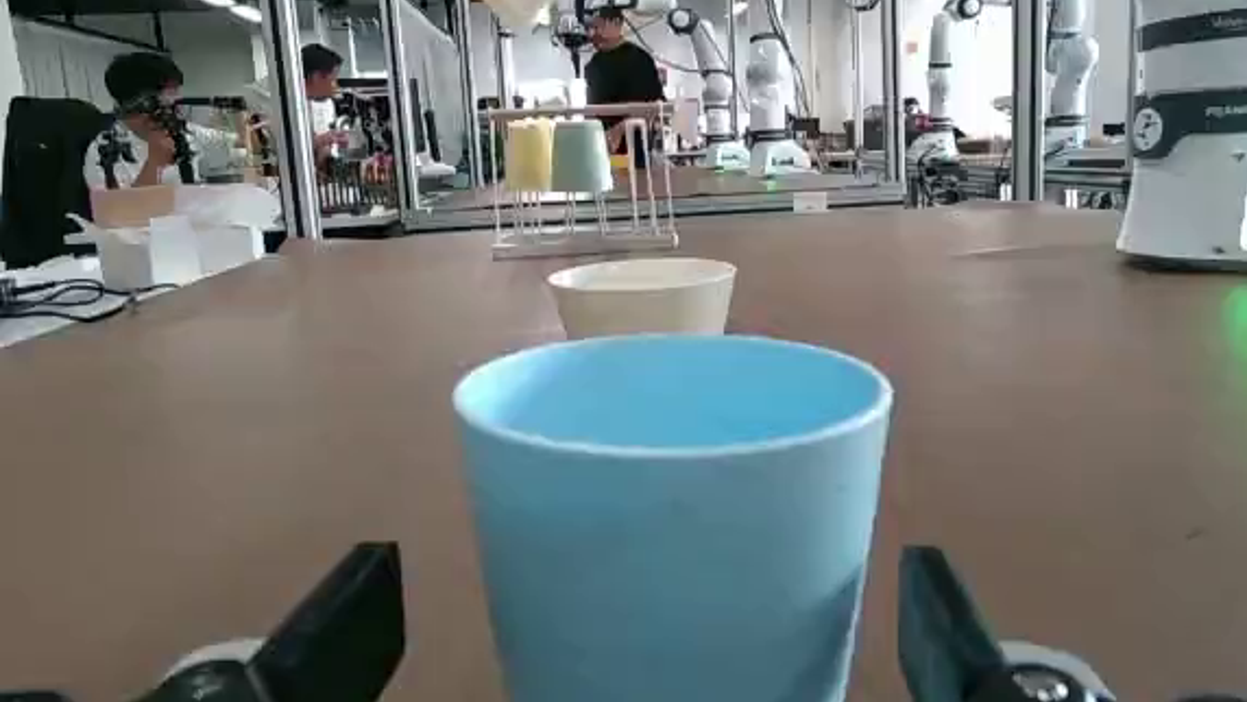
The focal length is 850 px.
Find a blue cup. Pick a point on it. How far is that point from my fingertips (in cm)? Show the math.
Where the fingertips would meet: pixel (656, 556), depth ≈ 15.6 cm
Blue cup: pixel (676, 487), depth ≈ 11.7 cm
Ahead = object depth − fingertip depth = 11.7 − 15.6 = -3.9 cm
Right of the fingertips ≈ 0.5 cm
Down from the fingertips ≈ -2.2 cm
Distance = √(ahead² + right² + down²) = √((-3.9)² + 0.5² + (-2.2)²) = 4.5 cm
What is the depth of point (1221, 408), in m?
0.376
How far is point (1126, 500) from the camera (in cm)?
28.9
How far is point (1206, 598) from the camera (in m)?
0.228
